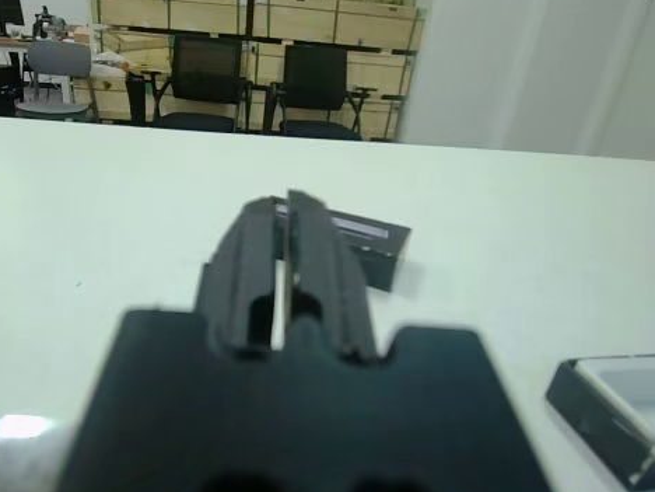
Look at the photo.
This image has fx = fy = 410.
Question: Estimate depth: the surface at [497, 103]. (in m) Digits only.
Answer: 2.74

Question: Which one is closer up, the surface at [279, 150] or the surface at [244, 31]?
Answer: surface at [279, 150]

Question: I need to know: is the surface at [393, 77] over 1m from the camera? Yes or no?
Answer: Yes

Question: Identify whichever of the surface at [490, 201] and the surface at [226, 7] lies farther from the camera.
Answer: surface at [226, 7]

